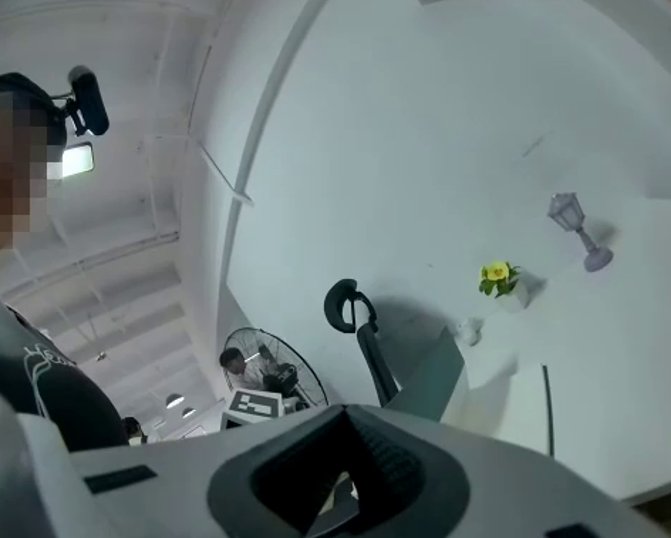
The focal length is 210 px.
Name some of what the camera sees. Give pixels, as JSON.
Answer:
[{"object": "raised cover", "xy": [432, 372]}]

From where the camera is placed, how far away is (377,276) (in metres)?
0.83

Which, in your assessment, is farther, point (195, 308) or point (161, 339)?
point (161, 339)

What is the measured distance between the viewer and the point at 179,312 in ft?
12.37

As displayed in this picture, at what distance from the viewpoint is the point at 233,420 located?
0.16 metres

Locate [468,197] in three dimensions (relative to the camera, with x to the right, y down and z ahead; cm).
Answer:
(37.8, -21.5, 54.5)

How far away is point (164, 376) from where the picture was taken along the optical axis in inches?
156.33

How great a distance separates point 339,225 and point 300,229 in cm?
24.6

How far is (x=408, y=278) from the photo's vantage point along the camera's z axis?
2.421ft

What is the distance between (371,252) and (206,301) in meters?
2.38

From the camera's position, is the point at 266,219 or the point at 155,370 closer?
the point at 266,219

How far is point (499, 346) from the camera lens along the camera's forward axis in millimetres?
395

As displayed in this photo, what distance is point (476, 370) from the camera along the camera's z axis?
386 mm

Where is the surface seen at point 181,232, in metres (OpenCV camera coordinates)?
(-1.914, -0.481, 2.389)

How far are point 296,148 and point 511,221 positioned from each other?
894 millimetres

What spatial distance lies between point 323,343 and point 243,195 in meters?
1.03

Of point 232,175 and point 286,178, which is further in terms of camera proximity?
point 232,175

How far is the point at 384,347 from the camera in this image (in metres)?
0.89
